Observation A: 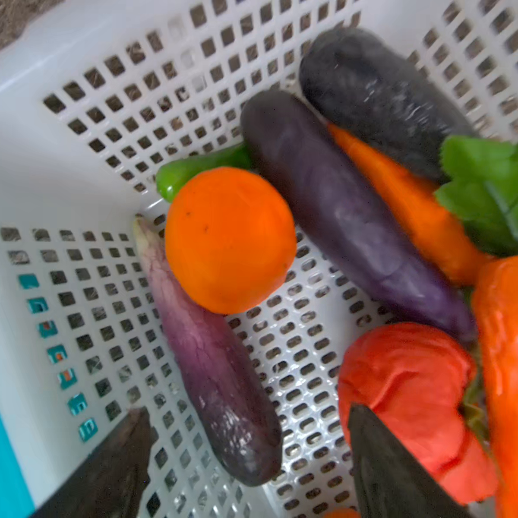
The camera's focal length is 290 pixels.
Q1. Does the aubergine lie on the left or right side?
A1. Right

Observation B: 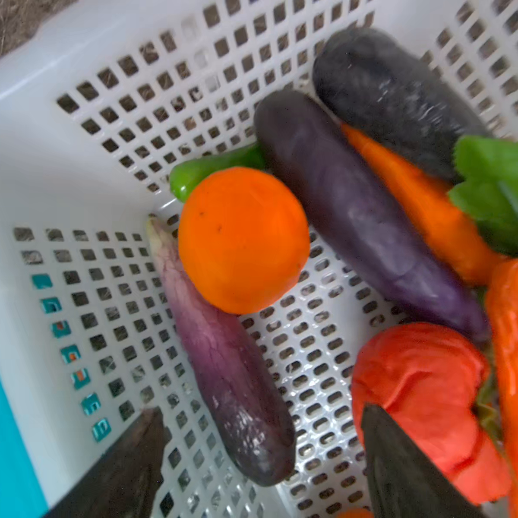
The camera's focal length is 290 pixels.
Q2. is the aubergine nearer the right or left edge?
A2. Right

